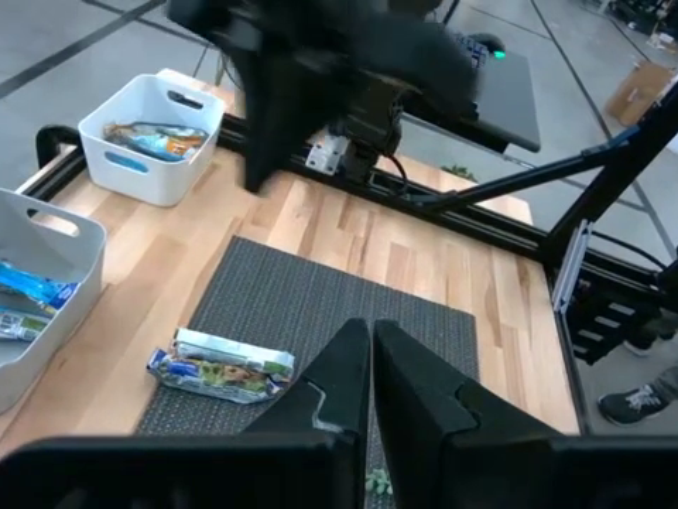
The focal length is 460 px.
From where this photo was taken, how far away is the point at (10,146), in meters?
About 1.765 meters from the camera.
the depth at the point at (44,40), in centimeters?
I'd estimate 234.2 centimeters.
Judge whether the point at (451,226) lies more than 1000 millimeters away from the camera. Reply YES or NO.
NO
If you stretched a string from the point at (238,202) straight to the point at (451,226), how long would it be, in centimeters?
Looks like 35.5 centimeters.
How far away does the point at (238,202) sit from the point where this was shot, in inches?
It's 26.3 inches away.
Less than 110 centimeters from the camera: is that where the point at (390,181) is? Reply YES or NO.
YES
